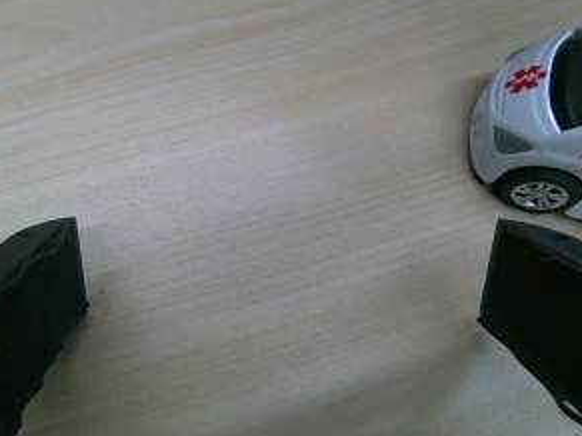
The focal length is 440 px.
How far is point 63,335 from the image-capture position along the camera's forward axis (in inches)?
2.97

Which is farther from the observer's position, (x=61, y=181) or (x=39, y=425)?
(x=61, y=181)

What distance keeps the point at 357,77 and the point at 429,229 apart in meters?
0.05

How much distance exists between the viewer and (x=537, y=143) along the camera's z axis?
10.2 centimetres

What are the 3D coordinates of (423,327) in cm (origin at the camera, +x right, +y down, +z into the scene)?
(3.0, 2.5, 10.4)

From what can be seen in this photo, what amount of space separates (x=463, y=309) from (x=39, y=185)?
110 mm

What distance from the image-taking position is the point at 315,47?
136 millimetres

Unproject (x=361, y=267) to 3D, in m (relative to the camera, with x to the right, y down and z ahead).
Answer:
(0.017, 0.012, 0.108)

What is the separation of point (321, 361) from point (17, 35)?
0.424ft

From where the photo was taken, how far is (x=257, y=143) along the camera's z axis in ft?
0.39

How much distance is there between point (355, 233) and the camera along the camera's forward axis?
4.39 inches

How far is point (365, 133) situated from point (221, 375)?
75mm

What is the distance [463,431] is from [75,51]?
14.2 cm

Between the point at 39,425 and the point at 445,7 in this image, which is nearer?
the point at 39,425

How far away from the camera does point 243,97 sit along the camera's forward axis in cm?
12.4

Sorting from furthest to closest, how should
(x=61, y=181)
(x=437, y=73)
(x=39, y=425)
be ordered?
(x=437, y=73) > (x=61, y=181) > (x=39, y=425)

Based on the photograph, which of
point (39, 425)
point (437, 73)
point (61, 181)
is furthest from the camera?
point (437, 73)

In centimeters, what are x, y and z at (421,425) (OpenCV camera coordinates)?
(2.7, 4.4, 9.6)

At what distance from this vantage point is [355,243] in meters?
0.11

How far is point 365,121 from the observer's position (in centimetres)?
12.6

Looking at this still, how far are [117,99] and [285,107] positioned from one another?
48 mm

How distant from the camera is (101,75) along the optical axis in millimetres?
122
